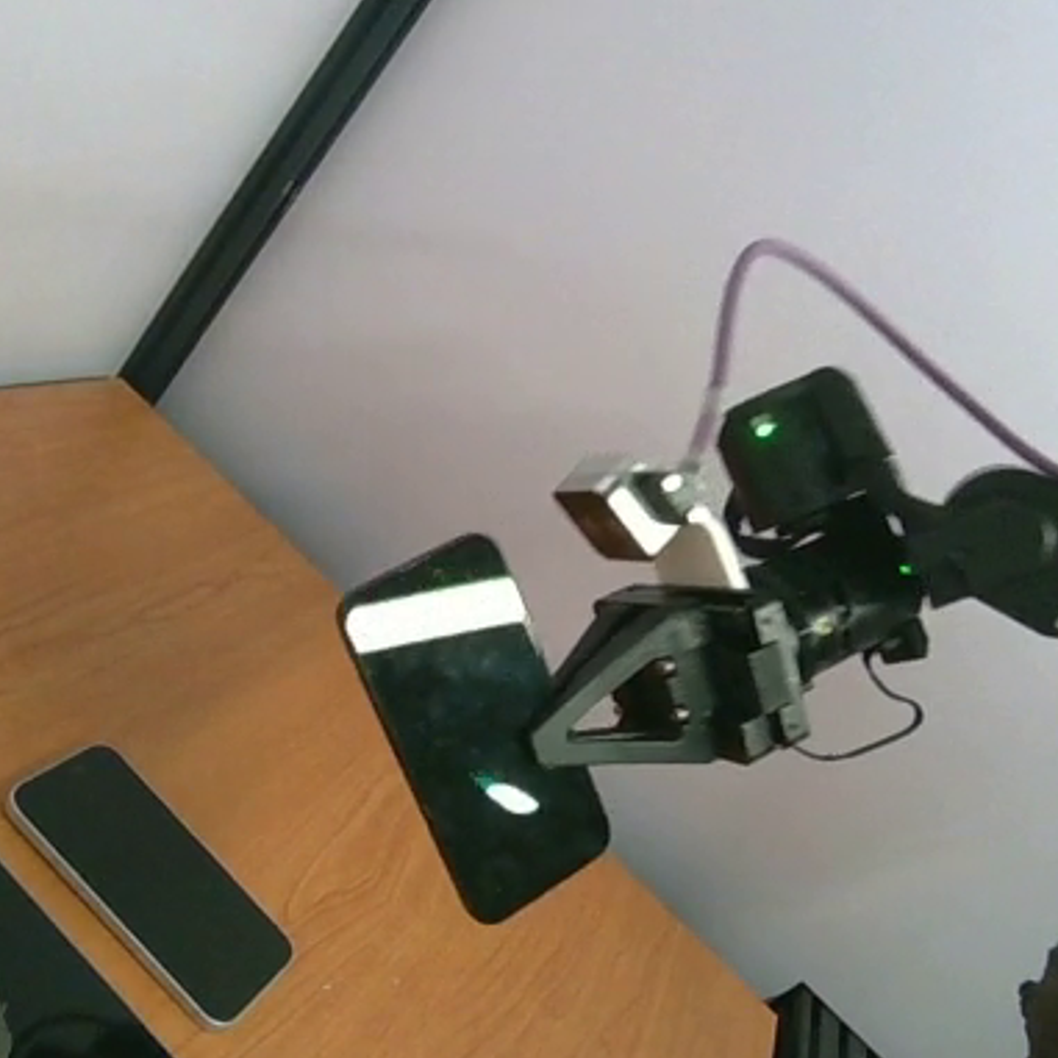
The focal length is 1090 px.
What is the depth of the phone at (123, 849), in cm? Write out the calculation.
Physical size ≈ 14.5 cm
Opposite edges: (50, 770), (259, 996)
Size in the image = √((259 − 50)² + (996 − 770)²) = 308 px
Depth = focal length × physical size ÷ size in the image = 1090 × 14.5 ÷ 308 = 51.3 cm
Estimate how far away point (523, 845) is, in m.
0.42
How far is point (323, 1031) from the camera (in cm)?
52.2
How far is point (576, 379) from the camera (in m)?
0.80
